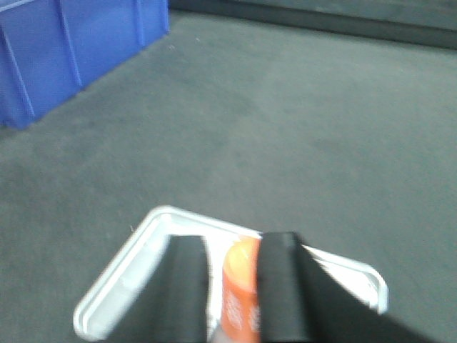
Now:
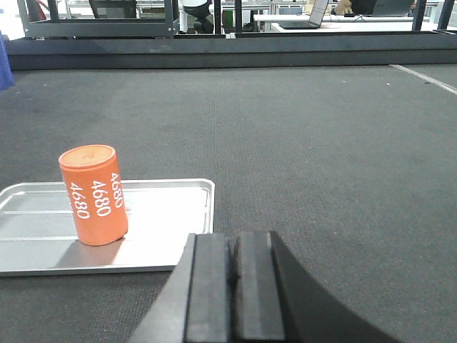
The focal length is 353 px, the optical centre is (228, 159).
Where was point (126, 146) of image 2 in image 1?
[276, 165]
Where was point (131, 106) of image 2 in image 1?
[284, 93]
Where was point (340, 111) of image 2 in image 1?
out of view
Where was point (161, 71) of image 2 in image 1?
[322, 35]
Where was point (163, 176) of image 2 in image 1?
[317, 237]
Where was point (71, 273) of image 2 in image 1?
out of view
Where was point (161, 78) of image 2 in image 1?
[322, 49]
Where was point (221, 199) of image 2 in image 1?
[391, 309]
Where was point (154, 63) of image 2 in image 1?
[316, 24]
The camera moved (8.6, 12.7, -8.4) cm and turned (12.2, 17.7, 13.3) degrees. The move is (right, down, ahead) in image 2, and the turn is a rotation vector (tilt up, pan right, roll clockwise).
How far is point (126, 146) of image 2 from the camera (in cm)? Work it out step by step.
In image 1: (276, 165)
Lens distortion: small
Corrected for the turn = (276, 165) rotated by (-12.2, -17.7, -13.3) degrees = (176, 243)
Shift in y = 243 - 146 = 97 px
Pixels from centre = 243 - 159 = 84 px
Depth = (focal length · move down - pixels from centre · move ahead) / shift = (353 · 12.7 - 84 · (-8.4)) / 97 = (4483.1 - (-705.6)) / 97 = 5188.7 / 97 = 53.5 cm
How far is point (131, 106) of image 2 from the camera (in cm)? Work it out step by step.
In image 1: (284, 93)
Lens distortion: small
Corrected for the turn = (284, 93) rotated by (-12.2, -17.7, -13.3) degrees = (167, 170)
Shift in y = 170 - 106 = 64 px
Pixels from centre = 170 - 159 = 11 px
Depth = (focal length · move down - pixels from centre · move ahead) / shift = (353 · 12.7 - 11 · (-8.4)) / 64 = (4483.1 - (-92.4)) / 64 = 4575.5 / 64 = 71.5 cm
